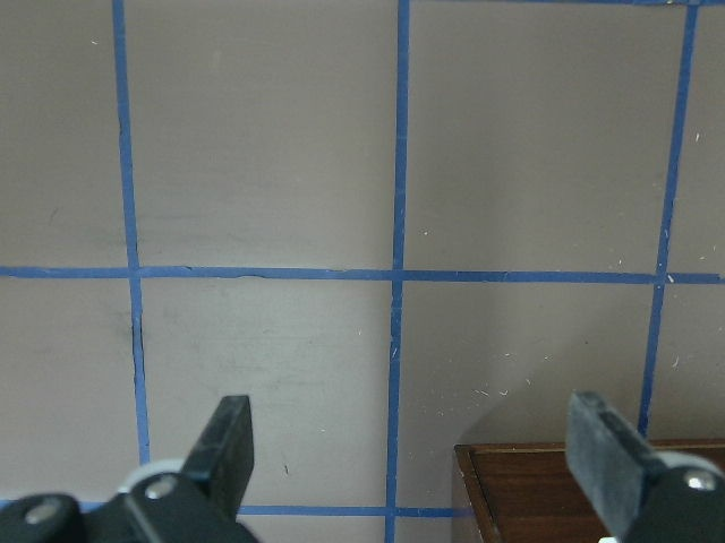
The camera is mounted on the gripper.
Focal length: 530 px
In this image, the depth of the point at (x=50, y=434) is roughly 0.51 m.
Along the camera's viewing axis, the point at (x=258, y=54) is 0.45 m out.
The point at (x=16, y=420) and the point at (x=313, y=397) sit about 0.28 m from each other.
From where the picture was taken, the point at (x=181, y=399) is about 0.50 m away.
